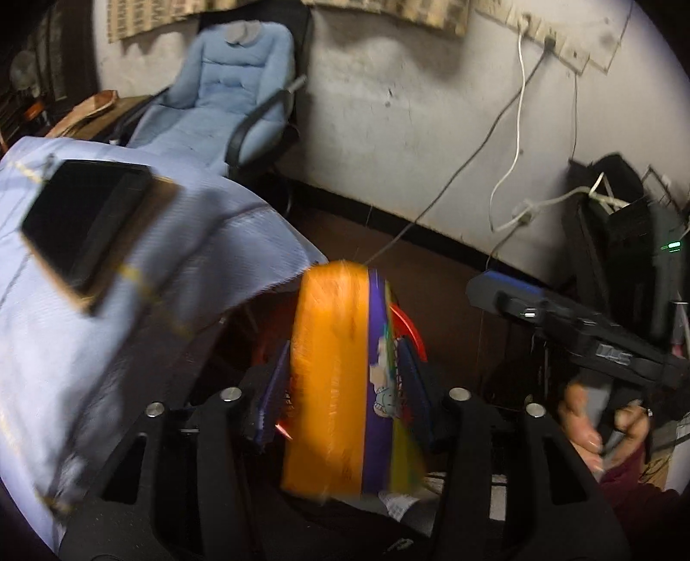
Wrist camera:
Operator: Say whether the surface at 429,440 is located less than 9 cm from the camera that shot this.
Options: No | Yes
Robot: Yes
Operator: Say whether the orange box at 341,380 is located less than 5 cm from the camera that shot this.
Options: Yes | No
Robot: No
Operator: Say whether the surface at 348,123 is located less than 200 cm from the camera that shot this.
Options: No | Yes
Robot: Yes
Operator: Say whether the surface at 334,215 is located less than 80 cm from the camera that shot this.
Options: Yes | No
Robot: No
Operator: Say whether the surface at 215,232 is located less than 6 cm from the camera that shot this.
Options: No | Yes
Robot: No
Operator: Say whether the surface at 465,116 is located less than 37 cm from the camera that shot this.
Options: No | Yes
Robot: No
